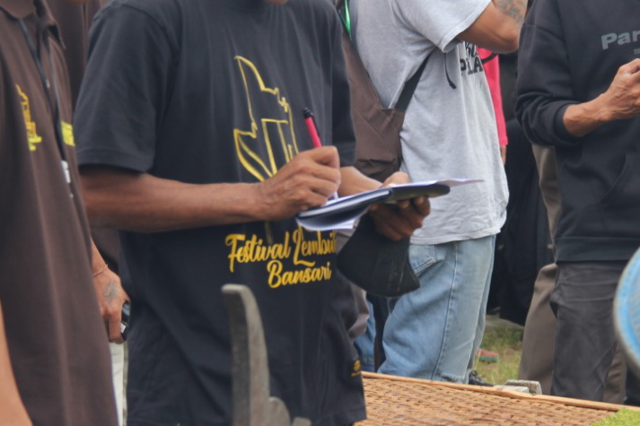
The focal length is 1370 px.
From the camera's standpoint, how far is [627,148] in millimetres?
4279

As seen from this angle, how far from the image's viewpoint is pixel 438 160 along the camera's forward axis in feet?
13.3

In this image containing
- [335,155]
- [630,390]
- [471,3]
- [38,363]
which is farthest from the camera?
[630,390]

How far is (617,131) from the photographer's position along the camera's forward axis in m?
4.29

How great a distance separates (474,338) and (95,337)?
2208 mm

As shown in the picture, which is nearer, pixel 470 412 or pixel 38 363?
pixel 38 363

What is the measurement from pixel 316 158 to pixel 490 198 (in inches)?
64.3

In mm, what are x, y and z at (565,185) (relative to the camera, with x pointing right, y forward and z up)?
(789, 4396, 89)

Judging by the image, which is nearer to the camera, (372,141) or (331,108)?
(331,108)

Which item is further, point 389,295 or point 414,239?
point 414,239

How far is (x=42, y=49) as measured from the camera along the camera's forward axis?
2251 mm

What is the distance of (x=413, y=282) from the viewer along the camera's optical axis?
9.52 ft

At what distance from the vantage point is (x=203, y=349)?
8.53ft

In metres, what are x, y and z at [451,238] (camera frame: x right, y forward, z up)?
(0.39, 4.04, -0.07)

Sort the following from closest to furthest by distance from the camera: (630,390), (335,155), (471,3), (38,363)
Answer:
(38,363) → (335,155) → (471,3) → (630,390)

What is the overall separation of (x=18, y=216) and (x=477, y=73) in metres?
2.38

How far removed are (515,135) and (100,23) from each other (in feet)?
14.2

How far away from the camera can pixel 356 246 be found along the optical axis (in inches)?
110

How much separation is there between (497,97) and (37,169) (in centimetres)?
304

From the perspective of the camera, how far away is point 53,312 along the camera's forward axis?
6.83 ft

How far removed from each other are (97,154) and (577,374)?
232cm

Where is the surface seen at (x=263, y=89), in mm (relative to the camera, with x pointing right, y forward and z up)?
(-109, 2645, 238)

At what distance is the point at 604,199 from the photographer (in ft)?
14.0
